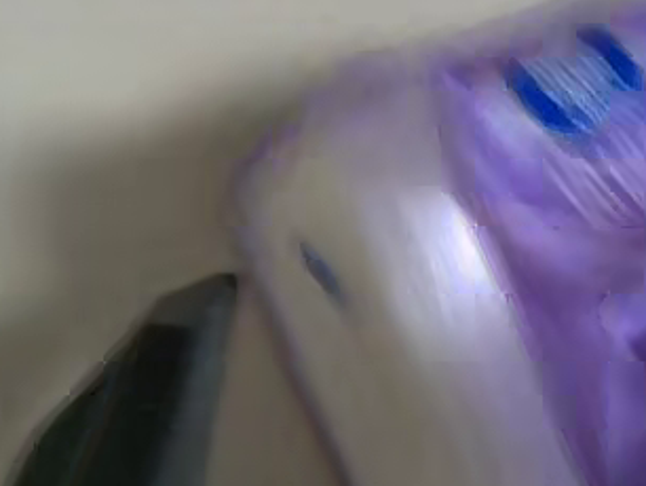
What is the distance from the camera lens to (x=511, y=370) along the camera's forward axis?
10.5cm

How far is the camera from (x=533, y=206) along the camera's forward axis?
0.122 meters

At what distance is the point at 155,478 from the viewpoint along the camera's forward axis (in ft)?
0.250

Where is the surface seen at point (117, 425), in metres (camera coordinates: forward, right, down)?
(0.080, -0.019, 0.017)

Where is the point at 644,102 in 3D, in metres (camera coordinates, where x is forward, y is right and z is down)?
(0.143, 0.057, -0.025)

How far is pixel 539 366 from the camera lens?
107 millimetres

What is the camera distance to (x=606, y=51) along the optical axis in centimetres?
14.6

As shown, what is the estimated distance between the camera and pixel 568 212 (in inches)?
4.91

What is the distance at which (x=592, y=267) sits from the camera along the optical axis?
117mm

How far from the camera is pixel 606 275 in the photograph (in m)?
0.117
